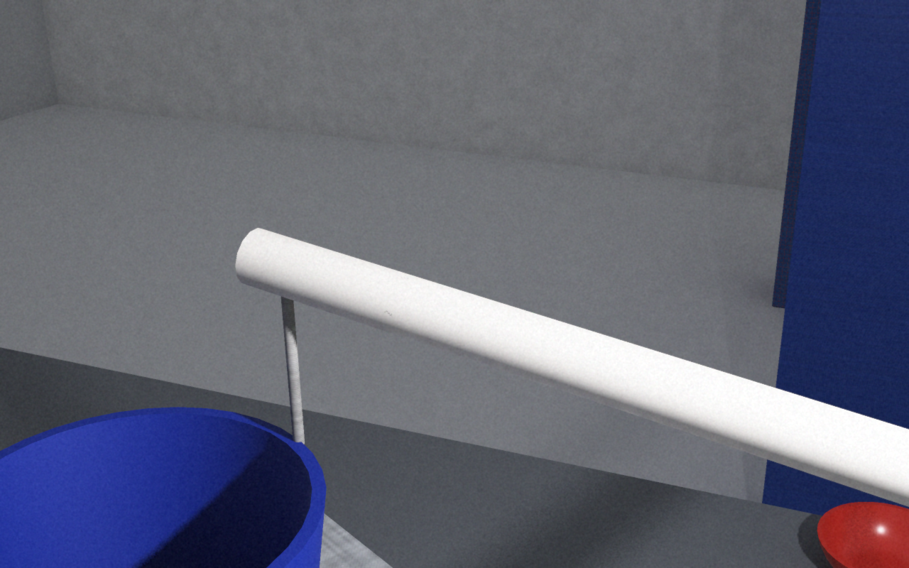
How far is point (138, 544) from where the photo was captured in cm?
26.1

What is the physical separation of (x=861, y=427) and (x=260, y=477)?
0.136 meters

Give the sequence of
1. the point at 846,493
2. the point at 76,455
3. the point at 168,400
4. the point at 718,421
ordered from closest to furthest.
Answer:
the point at 718,421 < the point at 76,455 < the point at 168,400 < the point at 846,493

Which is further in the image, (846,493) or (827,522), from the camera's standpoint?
(846,493)

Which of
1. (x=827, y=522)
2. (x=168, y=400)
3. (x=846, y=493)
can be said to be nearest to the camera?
(x=827, y=522)

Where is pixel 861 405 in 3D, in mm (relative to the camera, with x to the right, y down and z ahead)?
(603, 180, 1581)

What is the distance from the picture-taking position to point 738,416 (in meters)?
0.184

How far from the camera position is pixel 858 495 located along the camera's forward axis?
1.635 m

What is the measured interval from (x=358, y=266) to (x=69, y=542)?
10.3 centimetres

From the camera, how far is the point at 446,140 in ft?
13.245

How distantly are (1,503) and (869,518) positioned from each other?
595 millimetres

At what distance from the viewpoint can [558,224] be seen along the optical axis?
326.8cm

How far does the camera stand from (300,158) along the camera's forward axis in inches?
156.39

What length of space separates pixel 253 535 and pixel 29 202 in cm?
356.6

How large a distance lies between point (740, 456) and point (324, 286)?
1.948 m

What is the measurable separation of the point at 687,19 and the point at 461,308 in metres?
3.476

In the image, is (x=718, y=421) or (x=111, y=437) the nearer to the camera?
(x=718, y=421)

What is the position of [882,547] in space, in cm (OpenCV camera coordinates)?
(27.5, 16.9, 68.4)

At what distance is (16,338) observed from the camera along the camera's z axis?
257.6cm

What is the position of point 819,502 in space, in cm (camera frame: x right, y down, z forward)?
(57.1, 34.1, 166.5)

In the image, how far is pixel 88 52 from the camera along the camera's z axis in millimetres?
4659

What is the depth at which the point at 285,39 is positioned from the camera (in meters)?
4.190

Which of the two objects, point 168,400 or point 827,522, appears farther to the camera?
point 168,400
